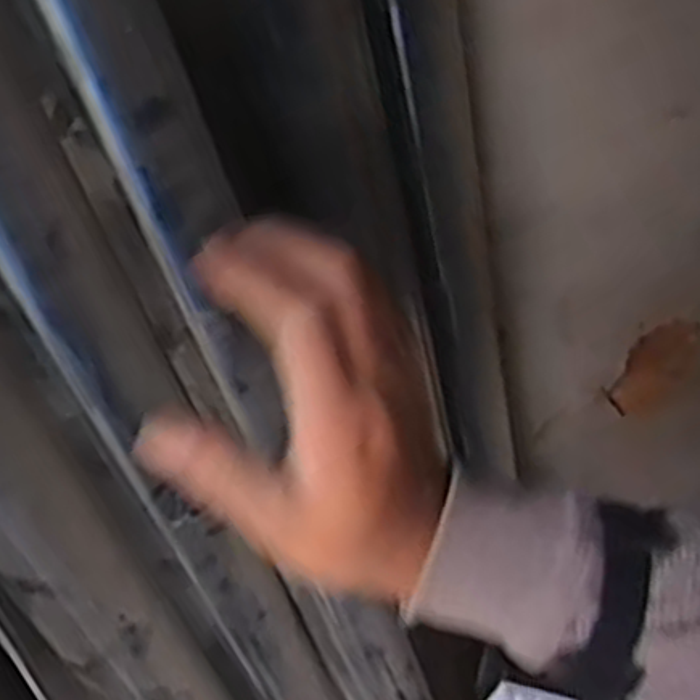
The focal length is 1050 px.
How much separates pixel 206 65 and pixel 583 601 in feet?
0.965

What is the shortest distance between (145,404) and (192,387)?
0.035 m

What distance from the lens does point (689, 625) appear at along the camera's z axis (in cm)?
41.6

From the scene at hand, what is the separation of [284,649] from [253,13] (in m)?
0.387

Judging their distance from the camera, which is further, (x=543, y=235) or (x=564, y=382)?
(x=564, y=382)

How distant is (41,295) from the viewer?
0.440m

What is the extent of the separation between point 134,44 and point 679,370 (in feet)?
2.845

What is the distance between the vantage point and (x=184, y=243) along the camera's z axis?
0.453 m

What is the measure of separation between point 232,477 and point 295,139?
229mm

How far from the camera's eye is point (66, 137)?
0.411 meters

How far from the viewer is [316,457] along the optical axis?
0.393 m

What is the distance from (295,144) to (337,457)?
0.224 meters

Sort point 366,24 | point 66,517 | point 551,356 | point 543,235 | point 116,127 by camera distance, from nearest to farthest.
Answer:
point 116,127 < point 66,517 < point 366,24 < point 543,235 < point 551,356

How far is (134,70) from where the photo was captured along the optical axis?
394mm

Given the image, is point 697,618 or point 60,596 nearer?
point 697,618

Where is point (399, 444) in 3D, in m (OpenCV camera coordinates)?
(0.020, 0.036, 0.408)

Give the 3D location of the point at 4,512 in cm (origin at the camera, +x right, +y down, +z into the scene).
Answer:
(-14.7, 6.8, 47.6)

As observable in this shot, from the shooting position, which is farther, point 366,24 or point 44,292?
point 366,24

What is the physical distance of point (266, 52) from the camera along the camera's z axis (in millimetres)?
516

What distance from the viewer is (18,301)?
43.7 centimetres

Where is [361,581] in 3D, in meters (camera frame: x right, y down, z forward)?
(0.005, 0.091, 0.429)

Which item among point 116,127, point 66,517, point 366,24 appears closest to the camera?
point 116,127

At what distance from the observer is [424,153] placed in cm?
61.9
